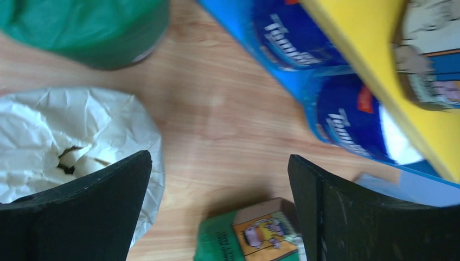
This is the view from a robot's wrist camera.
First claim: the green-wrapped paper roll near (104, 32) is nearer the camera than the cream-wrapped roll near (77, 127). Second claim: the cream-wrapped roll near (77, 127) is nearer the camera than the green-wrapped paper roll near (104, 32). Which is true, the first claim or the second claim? The first claim.
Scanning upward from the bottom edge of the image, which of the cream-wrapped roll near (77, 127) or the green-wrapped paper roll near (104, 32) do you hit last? The green-wrapped paper roll.
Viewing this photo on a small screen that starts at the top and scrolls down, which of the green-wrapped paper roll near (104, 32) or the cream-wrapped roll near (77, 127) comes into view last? The cream-wrapped roll.
